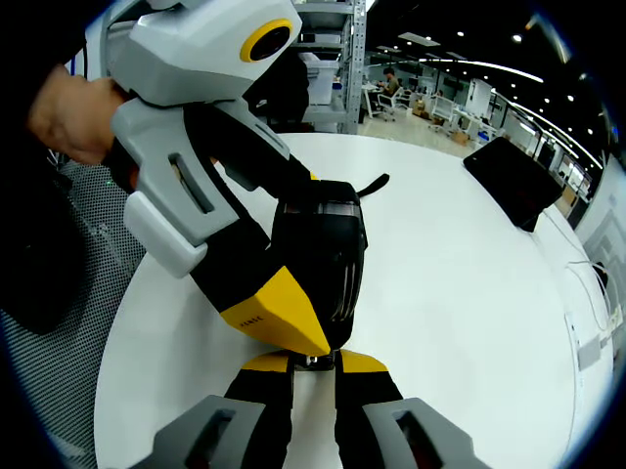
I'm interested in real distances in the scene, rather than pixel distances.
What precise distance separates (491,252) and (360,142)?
0.328 metres

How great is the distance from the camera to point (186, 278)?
16.5 centimetres

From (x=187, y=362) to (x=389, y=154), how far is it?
43.0cm

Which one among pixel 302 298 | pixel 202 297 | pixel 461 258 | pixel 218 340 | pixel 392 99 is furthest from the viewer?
pixel 392 99

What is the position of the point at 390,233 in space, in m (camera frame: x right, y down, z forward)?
(0.080, -0.016, 0.209)

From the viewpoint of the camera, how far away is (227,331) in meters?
0.137

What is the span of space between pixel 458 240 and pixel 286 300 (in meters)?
0.229

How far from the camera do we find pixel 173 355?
0.118 meters

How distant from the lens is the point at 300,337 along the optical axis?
0.076m

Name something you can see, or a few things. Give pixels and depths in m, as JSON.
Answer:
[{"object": "tape measure", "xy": [318, 259], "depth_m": 0.086}]

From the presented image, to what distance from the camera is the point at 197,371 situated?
11.3 centimetres

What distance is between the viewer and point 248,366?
8.2 centimetres

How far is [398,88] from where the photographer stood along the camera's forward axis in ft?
9.304

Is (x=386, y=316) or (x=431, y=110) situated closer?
(x=386, y=316)

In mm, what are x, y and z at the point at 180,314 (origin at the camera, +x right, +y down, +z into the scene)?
(-113, 55, 142)

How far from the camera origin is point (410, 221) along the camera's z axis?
0.223 metres

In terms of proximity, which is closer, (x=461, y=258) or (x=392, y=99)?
(x=461, y=258)

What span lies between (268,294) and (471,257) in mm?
232
